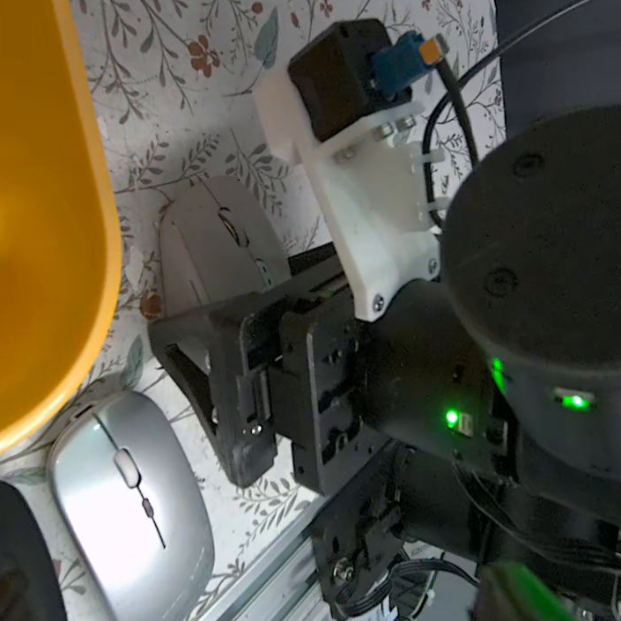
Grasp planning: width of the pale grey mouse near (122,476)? 5.3 centimeters.
